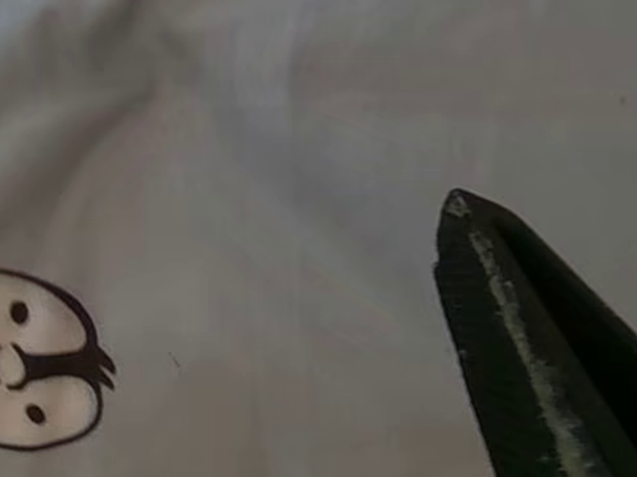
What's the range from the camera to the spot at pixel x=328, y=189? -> 18 cm
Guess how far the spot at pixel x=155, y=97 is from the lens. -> 18 cm
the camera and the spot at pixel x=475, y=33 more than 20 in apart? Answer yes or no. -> no
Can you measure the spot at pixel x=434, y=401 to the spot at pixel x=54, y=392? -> 8 cm
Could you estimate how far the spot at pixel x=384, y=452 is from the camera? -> 19 cm
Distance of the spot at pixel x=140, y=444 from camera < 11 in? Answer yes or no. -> yes
